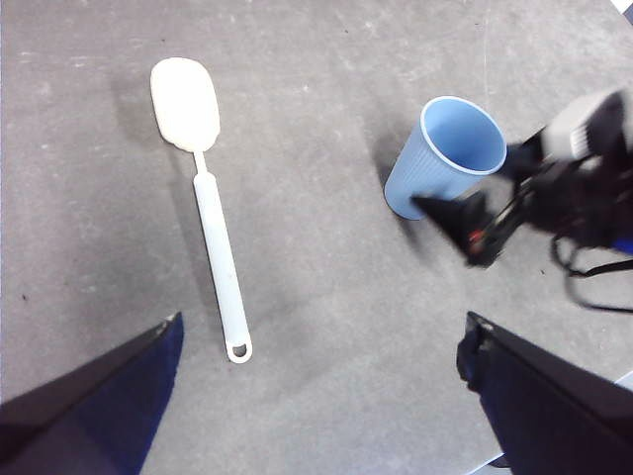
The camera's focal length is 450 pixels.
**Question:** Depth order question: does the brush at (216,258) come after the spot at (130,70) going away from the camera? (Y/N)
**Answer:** N

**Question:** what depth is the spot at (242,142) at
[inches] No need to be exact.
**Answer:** 18 in

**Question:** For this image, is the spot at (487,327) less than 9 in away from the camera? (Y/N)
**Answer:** Y

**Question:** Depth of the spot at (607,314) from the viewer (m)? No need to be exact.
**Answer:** 0.50 m

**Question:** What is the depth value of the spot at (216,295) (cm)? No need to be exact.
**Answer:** 37 cm

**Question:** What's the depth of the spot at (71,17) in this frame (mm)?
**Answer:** 454 mm

